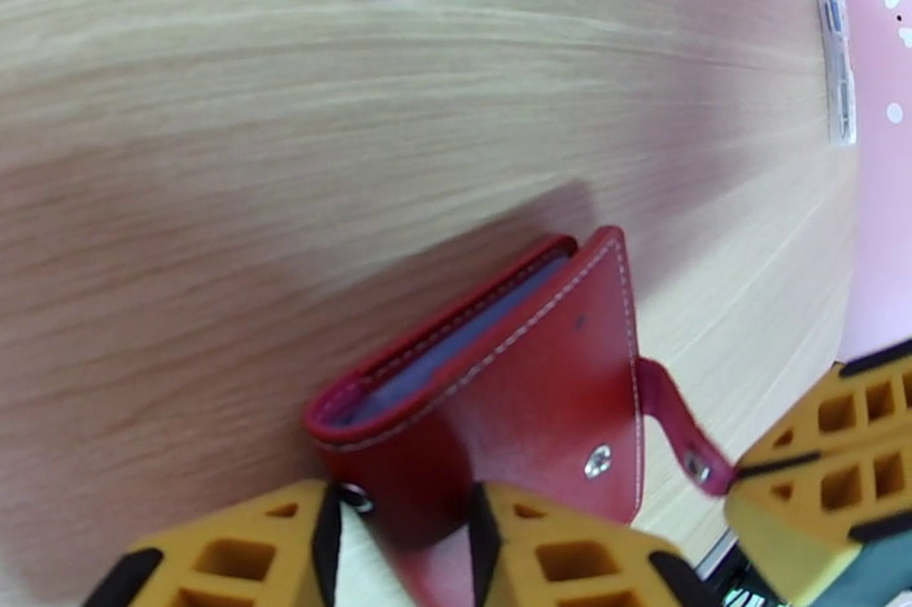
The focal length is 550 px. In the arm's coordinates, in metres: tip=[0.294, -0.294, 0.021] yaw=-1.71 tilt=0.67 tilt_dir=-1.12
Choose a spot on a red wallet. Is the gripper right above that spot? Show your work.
Red wallet: at (524, 388)
Going straight down, the gripper lands at: (409, 499)
Gap right in the picture: about 0.022 m
Gap up in the picture: about 0.019 m
Picture right, in the arm's axes = (cos(yaw), sin(yaw)) = (cos(-1.71), sin(-1.71)) = (-0.139, -0.990)
Picture up, in the arm's axes = (-sin(yaw), cos(yaw)) = (0.990, -0.139)
Move = gap right * picture right + gap up * picture up = 0.022 * (-0.139, -0.990) + 0.019 * (0.990, -0.139) = (0.016, -0.024) m
Target = tip + move = (0.294, -0.294) + (0.016, -0.024) = (0.310, -0.318) m
Length of the move = sqrt(0.016^2 + (-0.024)^2) = 0.029 m
Lined up (within 0.02 m)? 0.029 >= 0.02, so no
